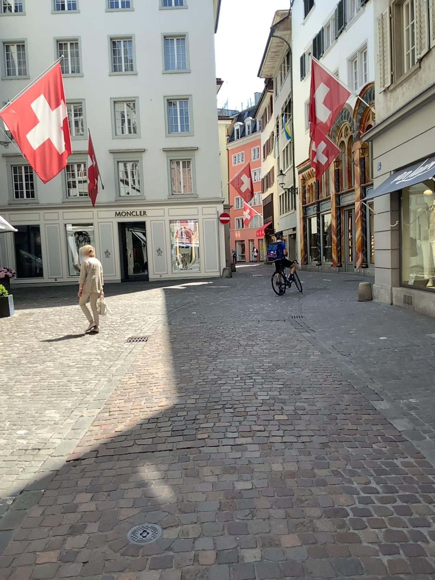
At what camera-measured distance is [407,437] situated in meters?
3.66

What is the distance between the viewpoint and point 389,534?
96.6 inches

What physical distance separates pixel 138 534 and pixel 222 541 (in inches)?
17.7

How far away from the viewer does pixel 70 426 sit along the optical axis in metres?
4.11

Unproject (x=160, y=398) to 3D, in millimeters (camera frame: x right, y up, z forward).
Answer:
(-561, -1077, 4707)

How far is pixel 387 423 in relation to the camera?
3.94 m

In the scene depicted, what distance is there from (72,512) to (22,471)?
0.73 metres

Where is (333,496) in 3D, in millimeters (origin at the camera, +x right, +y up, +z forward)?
(670, -1214, 2820)

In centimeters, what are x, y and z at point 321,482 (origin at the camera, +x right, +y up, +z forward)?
(64, -120, 298)

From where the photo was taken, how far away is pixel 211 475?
3.10 meters

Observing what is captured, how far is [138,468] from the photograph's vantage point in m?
3.27

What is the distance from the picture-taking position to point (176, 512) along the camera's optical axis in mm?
2709

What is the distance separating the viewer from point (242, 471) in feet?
10.3

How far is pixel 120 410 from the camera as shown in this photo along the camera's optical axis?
4453mm
